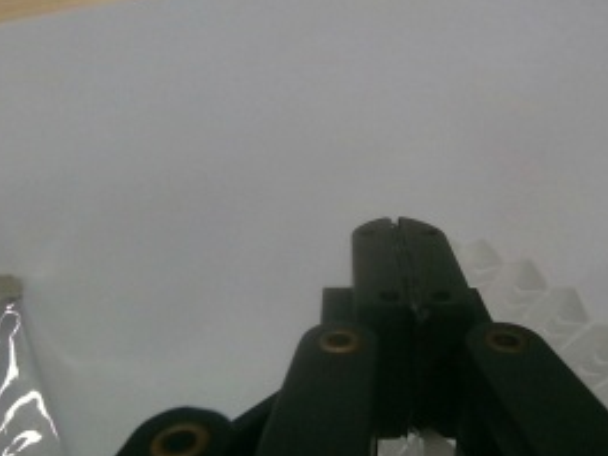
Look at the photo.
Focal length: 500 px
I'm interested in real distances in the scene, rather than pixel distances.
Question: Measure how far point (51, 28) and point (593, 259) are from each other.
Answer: Straight line: 361 millimetres.

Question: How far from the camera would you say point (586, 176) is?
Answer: That's 336 millimetres.

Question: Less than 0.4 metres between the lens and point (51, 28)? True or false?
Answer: true

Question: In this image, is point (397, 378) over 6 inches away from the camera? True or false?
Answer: false

